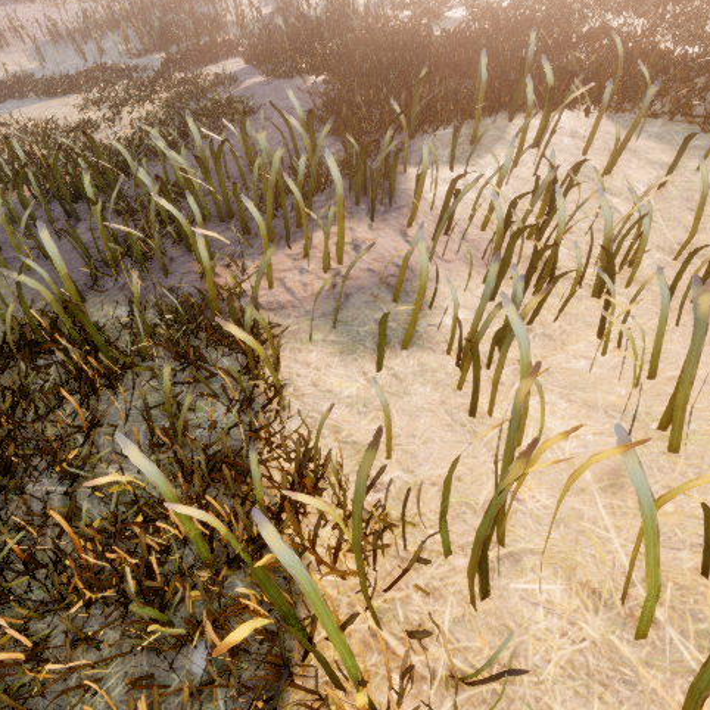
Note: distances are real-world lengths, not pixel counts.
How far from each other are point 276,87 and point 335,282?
9313 mm

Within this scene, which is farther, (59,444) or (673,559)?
(59,444)

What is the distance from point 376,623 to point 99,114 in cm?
1521

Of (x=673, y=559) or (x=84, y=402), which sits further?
(x=84, y=402)

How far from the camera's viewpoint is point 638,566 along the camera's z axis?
2.31 meters

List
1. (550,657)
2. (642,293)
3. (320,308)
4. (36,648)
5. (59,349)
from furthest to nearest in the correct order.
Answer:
(642,293)
(320,308)
(59,349)
(36,648)
(550,657)

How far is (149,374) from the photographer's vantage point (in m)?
3.90

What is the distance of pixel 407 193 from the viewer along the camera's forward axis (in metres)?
6.42

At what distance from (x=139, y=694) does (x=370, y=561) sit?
1359 millimetres

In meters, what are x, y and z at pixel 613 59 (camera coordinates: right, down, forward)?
(4.56, -5.22, 9.27)

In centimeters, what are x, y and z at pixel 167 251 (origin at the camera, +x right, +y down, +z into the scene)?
(-224, -121, 552)

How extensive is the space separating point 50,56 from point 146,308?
22.5 meters

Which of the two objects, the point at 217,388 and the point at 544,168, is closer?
the point at 217,388

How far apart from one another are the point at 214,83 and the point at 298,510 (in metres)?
13.8

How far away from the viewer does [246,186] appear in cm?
671

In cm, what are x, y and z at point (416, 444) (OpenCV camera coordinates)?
(43, 66, 344)

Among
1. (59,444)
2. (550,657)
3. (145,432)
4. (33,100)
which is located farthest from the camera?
(33,100)

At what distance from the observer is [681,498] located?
2.70 metres

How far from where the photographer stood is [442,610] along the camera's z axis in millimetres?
2207

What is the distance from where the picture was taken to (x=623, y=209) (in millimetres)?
6432

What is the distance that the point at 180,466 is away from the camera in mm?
3279

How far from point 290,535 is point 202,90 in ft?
42.9

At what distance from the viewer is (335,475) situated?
9.70 feet
